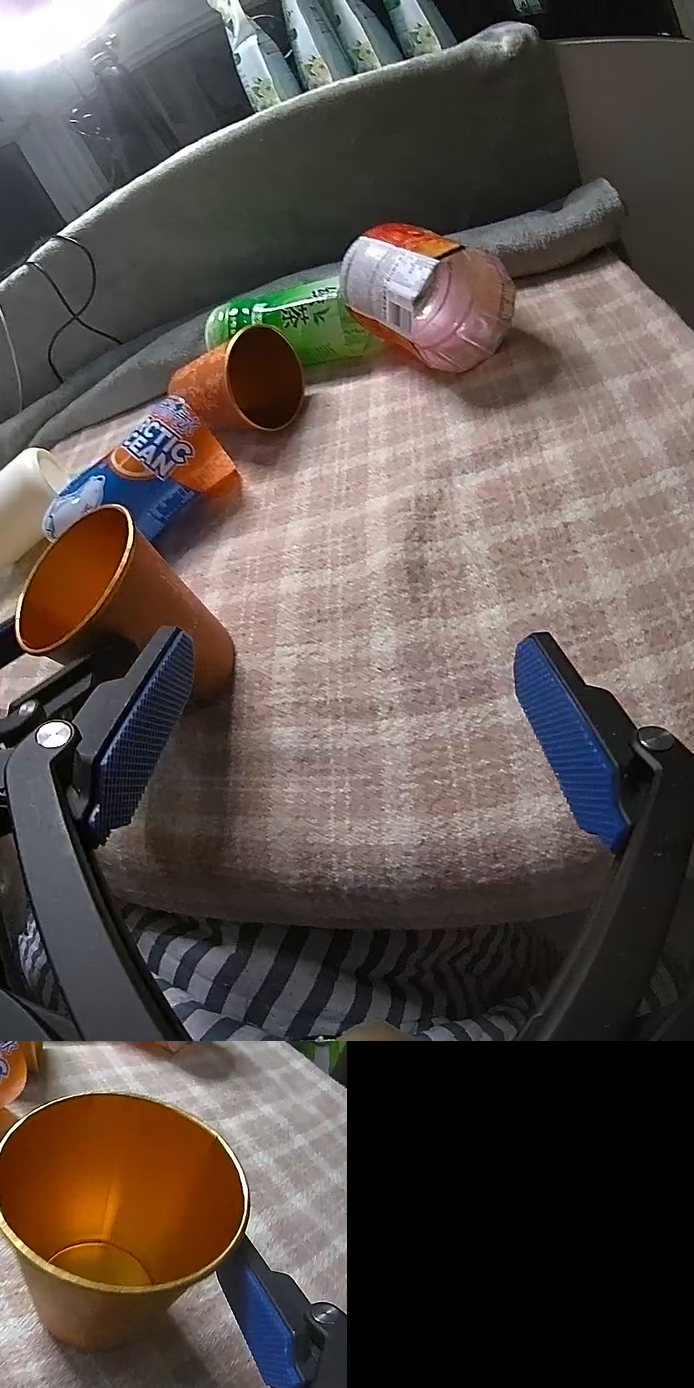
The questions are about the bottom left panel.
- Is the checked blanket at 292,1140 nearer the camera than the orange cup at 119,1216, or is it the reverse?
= orange cup
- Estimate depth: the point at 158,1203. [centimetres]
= 15.2
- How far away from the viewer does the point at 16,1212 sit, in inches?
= 4.6
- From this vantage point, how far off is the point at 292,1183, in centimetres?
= 25.6
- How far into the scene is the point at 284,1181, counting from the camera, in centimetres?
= 25.5
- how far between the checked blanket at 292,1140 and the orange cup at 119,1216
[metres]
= 0.174
